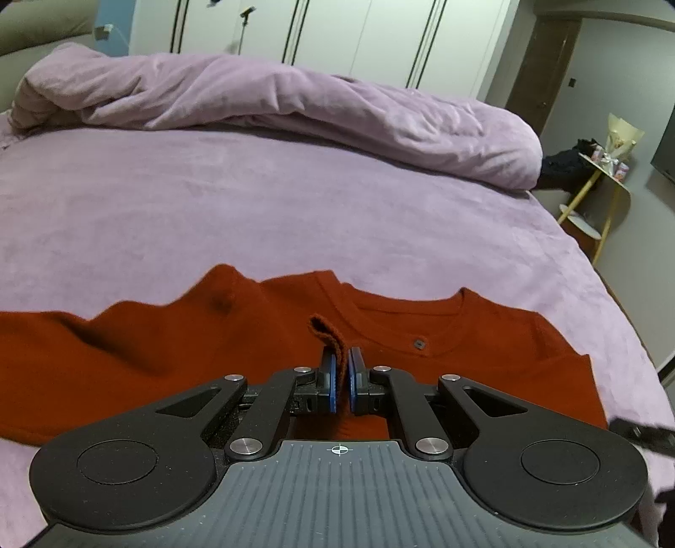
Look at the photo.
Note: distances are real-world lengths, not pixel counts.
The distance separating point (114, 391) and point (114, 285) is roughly one hundred twenty-six millimetres.
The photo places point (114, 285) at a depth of two hundred sixty-seven millimetres.
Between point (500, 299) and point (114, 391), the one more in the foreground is point (114, 391).
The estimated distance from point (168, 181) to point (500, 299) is five hundred twenty-seven millimetres.
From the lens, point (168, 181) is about four hundred thirty-five millimetres away.
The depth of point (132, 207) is three hundred sixty-seven millimetres.
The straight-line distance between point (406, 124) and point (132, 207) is five hundred ninety-five millimetres.
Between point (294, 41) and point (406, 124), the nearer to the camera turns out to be point (406, 124).
